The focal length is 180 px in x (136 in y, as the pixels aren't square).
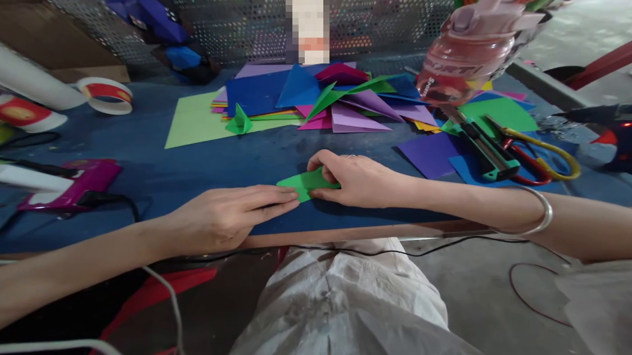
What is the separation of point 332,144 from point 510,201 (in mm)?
230

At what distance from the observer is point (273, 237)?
22.2 cm

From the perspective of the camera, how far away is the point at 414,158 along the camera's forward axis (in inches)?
9.78

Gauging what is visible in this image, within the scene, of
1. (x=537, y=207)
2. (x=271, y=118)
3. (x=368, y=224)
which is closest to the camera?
(x=537, y=207)

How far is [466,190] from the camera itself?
0.143 meters

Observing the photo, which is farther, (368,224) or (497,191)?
(368,224)

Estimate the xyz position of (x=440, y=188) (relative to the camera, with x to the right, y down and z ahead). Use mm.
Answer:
(112, 13, 149)

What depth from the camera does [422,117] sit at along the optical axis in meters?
0.281

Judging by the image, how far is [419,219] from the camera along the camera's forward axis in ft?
0.675

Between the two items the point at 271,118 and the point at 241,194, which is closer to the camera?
the point at 241,194

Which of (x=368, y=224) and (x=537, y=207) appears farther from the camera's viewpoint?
(x=368, y=224)

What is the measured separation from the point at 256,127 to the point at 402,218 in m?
0.317

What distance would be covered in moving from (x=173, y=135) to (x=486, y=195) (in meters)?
0.481

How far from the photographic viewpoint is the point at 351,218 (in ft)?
0.716

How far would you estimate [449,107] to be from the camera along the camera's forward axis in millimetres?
271

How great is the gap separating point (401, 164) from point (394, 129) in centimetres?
9.4

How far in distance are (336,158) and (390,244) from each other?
0.360 metres

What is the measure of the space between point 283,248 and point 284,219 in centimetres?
44.1

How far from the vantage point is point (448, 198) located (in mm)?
145

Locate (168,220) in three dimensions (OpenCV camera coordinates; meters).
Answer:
(-0.143, 0.056, 0.192)

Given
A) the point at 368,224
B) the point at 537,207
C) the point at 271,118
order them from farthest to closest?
the point at 271,118
the point at 368,224
the point at 537,207

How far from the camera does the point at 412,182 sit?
160mm

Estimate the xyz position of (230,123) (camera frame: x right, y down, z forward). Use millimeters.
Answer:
(-157, -133, 340)
